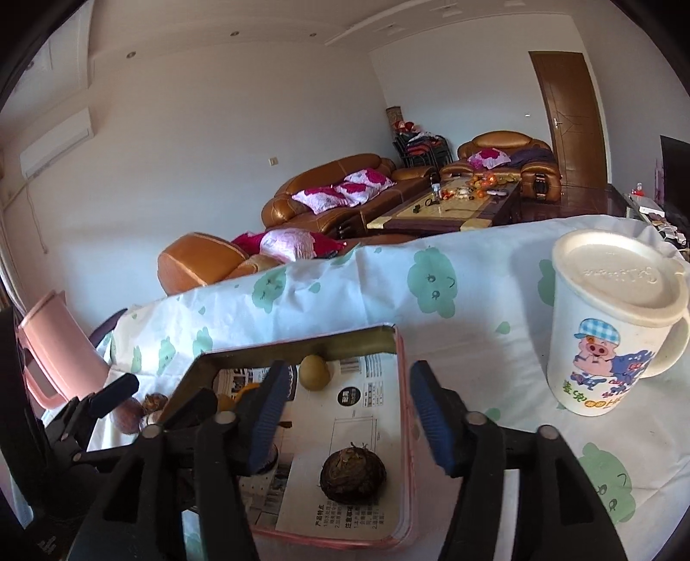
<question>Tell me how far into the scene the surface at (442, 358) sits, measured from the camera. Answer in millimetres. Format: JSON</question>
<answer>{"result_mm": 206}</answer>
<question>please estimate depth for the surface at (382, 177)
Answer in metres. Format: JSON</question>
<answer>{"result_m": 2.927}</answer>
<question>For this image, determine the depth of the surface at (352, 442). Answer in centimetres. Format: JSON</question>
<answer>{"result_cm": 16.6}</answer>
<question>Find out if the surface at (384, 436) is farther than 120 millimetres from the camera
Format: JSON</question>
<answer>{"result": true}</answer>
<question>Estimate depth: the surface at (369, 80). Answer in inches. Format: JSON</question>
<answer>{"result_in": 130.7}</answer>
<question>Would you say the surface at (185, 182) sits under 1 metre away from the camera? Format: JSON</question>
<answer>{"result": false}</answer>
